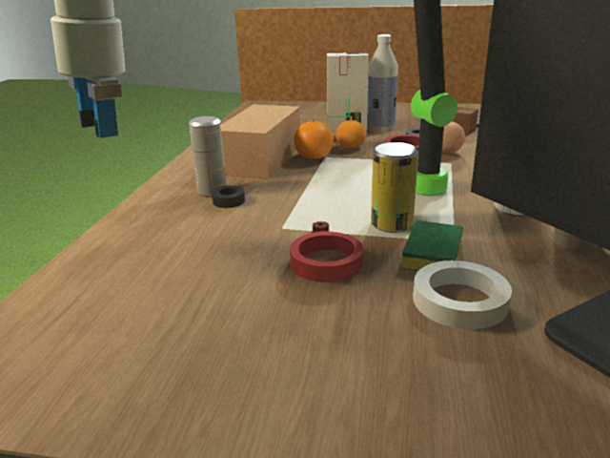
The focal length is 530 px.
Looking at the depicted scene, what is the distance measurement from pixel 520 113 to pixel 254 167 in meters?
0.53

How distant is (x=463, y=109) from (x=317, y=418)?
973 mm

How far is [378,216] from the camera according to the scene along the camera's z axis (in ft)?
2.60

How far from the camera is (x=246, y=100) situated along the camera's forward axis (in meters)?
1.63

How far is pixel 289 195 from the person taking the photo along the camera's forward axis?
0.94 meters

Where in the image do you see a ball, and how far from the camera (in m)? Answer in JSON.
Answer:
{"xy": [453, 138], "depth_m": 1.079}

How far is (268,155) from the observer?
1.00 m

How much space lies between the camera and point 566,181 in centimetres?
58.7

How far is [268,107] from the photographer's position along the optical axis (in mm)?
1158

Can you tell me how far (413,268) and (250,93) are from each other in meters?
1.07

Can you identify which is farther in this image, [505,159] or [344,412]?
[505,159]

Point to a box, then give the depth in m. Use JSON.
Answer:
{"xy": [259, 140], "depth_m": 0.987}

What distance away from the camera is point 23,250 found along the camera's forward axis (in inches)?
89.00

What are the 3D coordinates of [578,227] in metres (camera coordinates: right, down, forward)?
(0.304, -0.002, 0.589)

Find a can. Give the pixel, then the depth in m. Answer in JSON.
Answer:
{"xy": [394, 187], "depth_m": 0.762}

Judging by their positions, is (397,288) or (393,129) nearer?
(397,288)

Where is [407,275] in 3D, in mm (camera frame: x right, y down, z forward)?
(133, 60, 689)

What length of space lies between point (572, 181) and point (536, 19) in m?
0.18

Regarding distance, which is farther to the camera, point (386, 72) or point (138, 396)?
point (386, 72)

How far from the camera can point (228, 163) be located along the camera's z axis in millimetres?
1028
